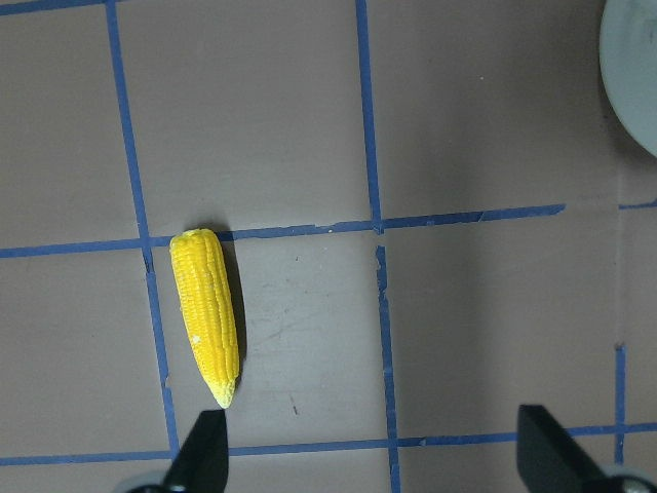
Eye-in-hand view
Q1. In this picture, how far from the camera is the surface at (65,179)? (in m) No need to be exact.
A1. 0.49

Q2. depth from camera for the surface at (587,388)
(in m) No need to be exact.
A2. 0.50

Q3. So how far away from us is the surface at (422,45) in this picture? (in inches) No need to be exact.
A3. 18

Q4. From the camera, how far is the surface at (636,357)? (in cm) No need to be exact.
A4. 50

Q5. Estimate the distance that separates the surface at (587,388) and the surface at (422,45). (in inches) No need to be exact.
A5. 15

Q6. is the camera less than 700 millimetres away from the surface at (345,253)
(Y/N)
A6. Y

